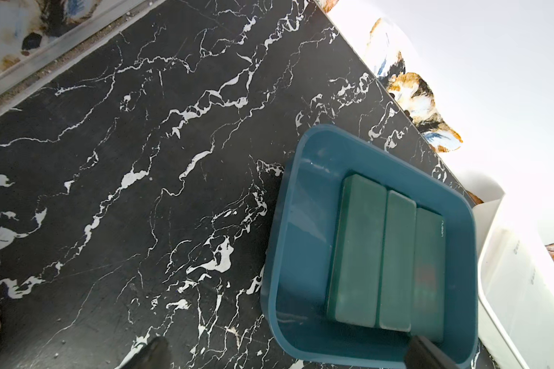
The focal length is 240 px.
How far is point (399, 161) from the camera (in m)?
0.34
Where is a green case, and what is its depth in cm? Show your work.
Position in the image: (354, 281)
Endpoints: (350, 323), (366, 178)
Apparent span = sqrt((366 - 350)^2 + (323 - 178)^2) = 146 px
True span ≈ 19.2 cm
Distance from the camera = focal length * true span / apparent span = 240 * 19.2 / 146 = 31.6 cm
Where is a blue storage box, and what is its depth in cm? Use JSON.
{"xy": [332, 155], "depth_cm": 34.0}
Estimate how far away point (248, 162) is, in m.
0.32
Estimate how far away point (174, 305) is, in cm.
26.1
